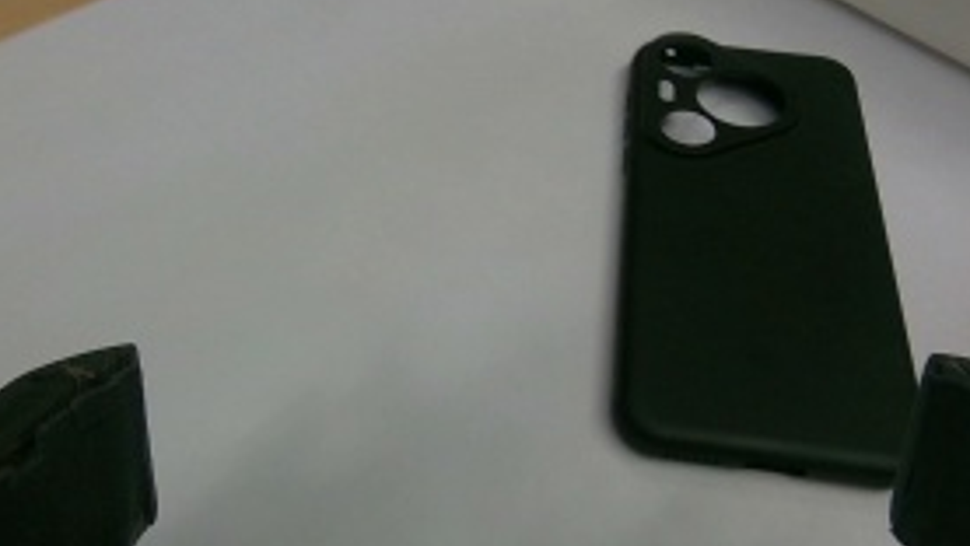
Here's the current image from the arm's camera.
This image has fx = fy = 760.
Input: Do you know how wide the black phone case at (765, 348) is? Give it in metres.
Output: 0.076 m
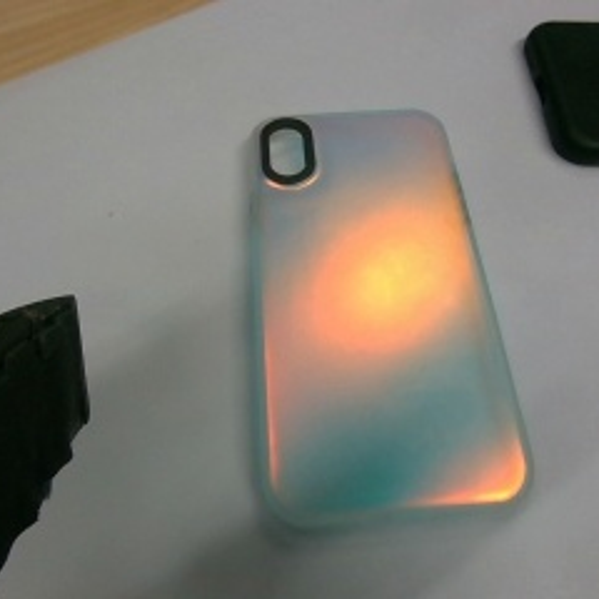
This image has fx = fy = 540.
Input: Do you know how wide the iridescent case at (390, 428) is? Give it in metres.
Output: 0.077 m
